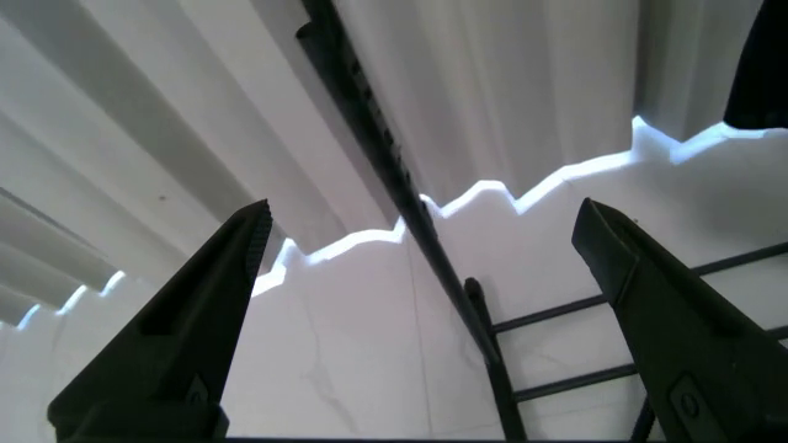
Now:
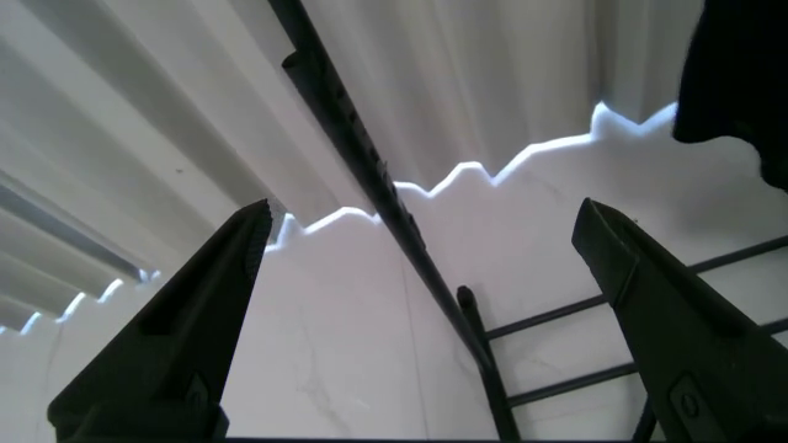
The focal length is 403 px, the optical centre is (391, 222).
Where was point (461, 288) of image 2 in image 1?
[468, 280]
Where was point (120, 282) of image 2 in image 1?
[122, 274]
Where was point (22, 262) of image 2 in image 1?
[24, 252]
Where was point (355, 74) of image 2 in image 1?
[362, 63]
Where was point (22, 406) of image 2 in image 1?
[23, 397]
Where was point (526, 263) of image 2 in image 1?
[533, 258]
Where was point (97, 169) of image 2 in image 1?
[100, 157]
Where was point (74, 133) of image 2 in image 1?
[77, 120]
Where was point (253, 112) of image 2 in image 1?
[258, 101]
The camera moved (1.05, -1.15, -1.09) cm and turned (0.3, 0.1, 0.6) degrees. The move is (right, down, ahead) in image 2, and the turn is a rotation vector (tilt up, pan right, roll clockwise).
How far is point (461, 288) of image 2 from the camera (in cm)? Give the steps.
Same point in image 1: (468, 280)
Lens distortion: small
Without the rotation = (468, 280) rotated by (-0.3, -0.1, -0.6) degrees = (468, 281)
Shift in x = 468 - 461 = 7 px, too small to triangulate
Depth ≈ 91.1 cm
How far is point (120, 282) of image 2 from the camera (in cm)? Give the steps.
Same point in image 1: (122, 274)
Lens distortion: small
Without the rotation = (122, 274) rotated by (-0.3, -0.1, -0.6) degrees = (121, 279)
Shift in y = 279 - 282 = -3 px, too small to triangulate
Depth ≈ 126.0 cm
